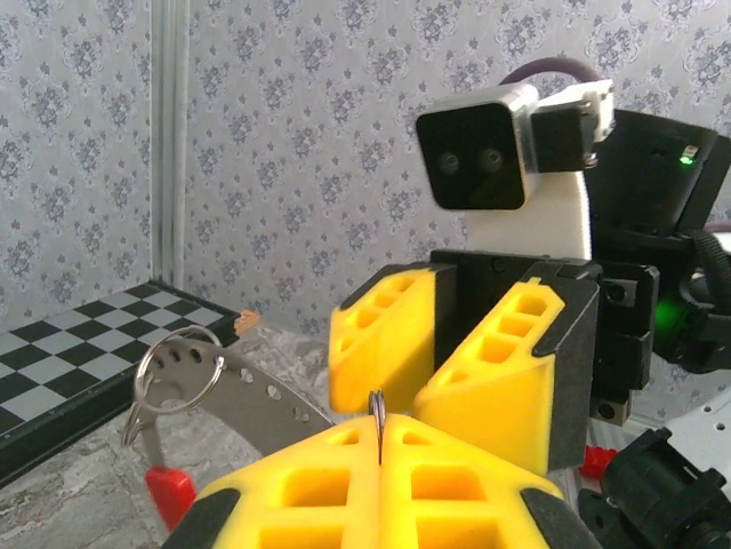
In this picture, how far from the camera is the spot at pixel (407, 357)? Answer in centimeters.

16.1

Which is closest to the camera between the black-and-white chessboard at (69, 366) and the spot at pixel (399, 184)?

black-and-white chessboard at (69, 366)

I need the actual distance from the spot at pixel (407, 357) to the spot at pixel (481, 272), not the on-screen one. Answer in centimeters.

4.8

the depth at the spot at pixel (190, 260)? Answer in centimeters.

86.0

